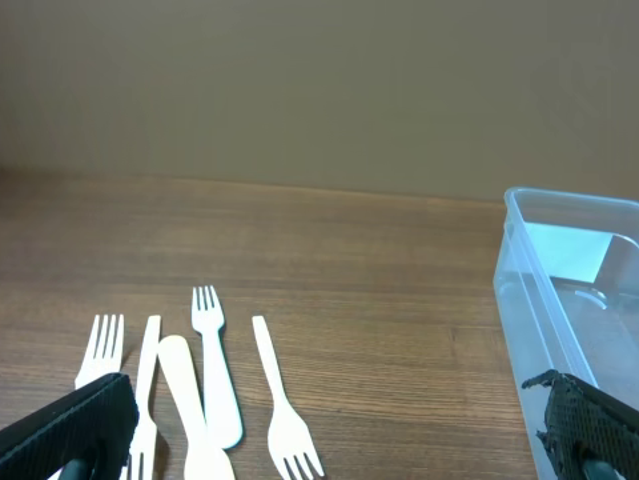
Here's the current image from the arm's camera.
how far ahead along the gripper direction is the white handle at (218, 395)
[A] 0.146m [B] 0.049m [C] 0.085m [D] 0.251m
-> [A]
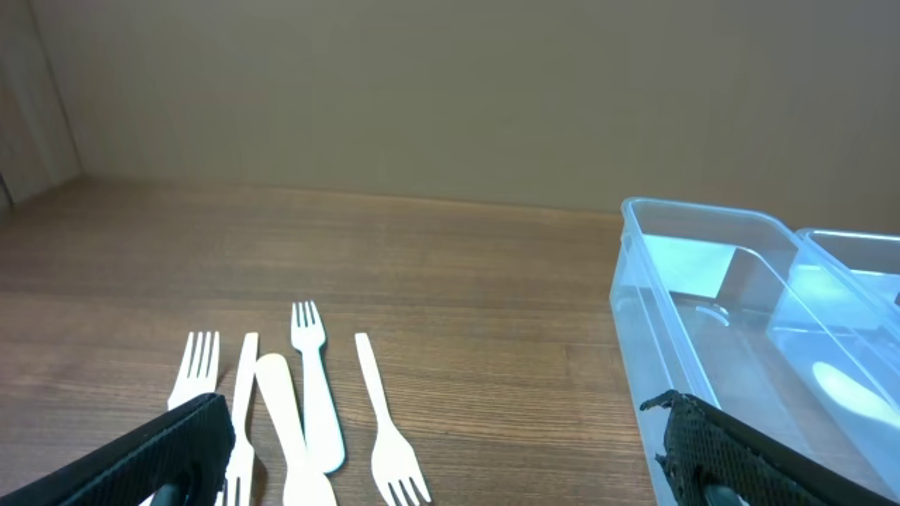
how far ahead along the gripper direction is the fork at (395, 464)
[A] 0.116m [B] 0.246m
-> [A]
